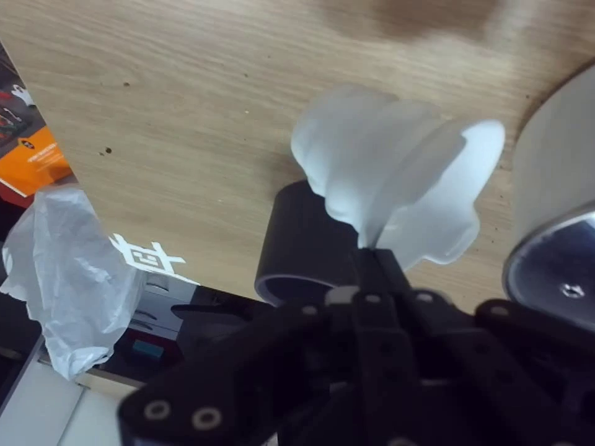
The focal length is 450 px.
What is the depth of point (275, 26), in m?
0.239
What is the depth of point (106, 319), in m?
0.741
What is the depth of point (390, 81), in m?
0.252
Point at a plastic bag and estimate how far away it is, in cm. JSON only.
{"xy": [74, 280], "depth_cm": 72.1}
